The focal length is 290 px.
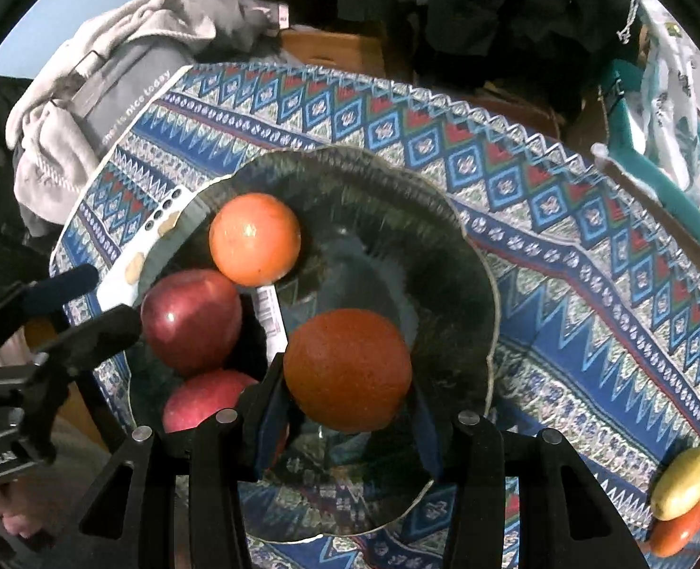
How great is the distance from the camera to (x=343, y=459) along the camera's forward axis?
162 mm

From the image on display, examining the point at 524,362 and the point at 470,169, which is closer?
the point at 524,362

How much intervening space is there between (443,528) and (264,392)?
0.134 metres

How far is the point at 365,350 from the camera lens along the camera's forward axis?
89 mm

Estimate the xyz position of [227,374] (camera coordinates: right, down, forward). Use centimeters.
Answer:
(-6.9, 5.1, 15.0)

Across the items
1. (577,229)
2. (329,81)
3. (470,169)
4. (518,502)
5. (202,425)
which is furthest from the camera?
(329,81)

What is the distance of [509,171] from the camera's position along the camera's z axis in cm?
18.5

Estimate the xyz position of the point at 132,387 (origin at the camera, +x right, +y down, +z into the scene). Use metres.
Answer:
(-0.155, 0.073, 0.157)

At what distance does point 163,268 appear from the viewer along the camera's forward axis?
22.0 cm

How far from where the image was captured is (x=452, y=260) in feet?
0.480

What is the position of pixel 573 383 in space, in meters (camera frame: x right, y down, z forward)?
(0.135, 0.059, 0.130)

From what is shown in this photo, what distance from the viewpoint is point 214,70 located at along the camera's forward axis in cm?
28.7

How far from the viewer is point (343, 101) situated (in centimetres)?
22.8

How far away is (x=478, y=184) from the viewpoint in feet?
0.630

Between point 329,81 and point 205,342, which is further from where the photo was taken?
point 329,81

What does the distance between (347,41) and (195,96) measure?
17.56 inches

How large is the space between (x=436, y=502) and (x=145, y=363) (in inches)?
8.62

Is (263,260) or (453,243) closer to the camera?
(453,243)

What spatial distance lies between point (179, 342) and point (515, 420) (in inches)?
7.76

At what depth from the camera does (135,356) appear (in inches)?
6.70

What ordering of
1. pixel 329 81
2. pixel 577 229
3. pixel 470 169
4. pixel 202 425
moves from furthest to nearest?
pixel 329 81 > pixel 470 169 > pixel 577 229 > pixel 202 425

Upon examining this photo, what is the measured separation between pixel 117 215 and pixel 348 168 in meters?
0.297

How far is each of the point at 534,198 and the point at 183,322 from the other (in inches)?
9.73
